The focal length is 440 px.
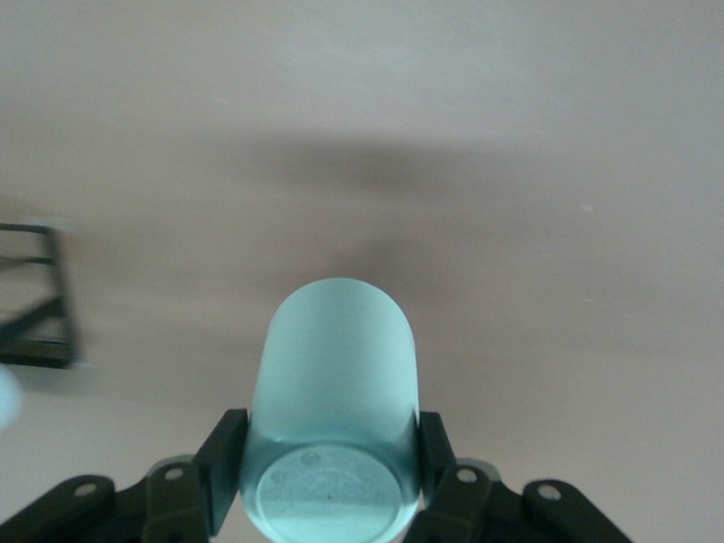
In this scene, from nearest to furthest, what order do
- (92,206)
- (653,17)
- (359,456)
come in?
(359,456)
(653,17)
(92,206)

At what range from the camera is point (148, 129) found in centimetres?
32.6

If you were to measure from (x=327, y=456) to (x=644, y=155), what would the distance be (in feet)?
1.06

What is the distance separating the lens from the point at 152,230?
0.36 metres

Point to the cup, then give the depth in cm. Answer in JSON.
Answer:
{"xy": [337, 362], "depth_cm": 14.8}

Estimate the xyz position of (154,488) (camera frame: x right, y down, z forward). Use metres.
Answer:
(-0.052, 0.054, 0.108)

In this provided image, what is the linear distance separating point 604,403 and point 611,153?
0.746ft

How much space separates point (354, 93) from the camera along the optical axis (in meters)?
0.31

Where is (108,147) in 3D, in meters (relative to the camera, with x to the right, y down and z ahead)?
(-0.197, -0.096, 0.332)

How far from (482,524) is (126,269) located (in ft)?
1.18

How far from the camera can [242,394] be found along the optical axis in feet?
1.35

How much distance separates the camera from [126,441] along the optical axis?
440mm

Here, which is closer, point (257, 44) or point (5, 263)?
point (257, 44)

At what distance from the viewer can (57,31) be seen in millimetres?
304

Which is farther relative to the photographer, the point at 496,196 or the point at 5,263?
the point at 5,263

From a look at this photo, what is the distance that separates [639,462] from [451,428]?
190mm

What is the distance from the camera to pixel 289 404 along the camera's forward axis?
0.13m

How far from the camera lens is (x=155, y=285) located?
374mm
